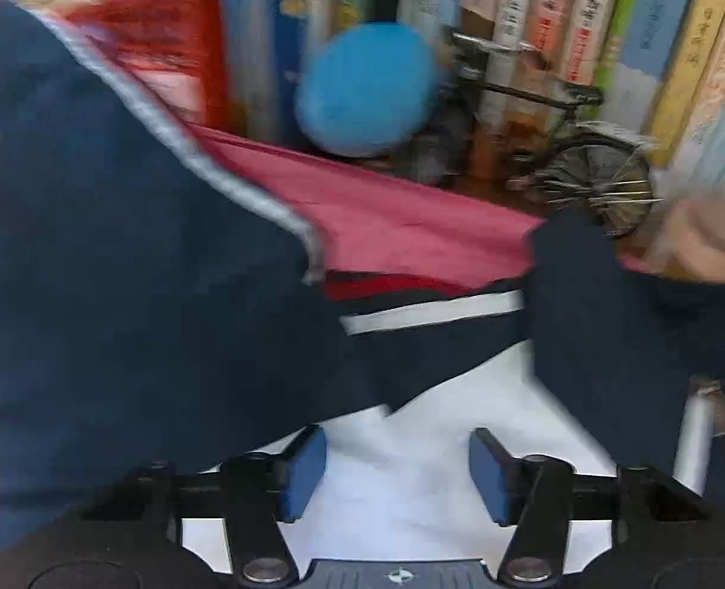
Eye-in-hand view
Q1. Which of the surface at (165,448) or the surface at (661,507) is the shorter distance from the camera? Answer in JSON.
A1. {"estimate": "surface at (661,507)"}

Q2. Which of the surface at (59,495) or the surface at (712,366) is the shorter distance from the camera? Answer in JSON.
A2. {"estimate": "surface at (59,495)"}

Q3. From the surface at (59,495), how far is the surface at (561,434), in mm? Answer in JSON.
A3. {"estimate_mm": 189}

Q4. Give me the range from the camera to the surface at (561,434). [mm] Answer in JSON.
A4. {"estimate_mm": 133}

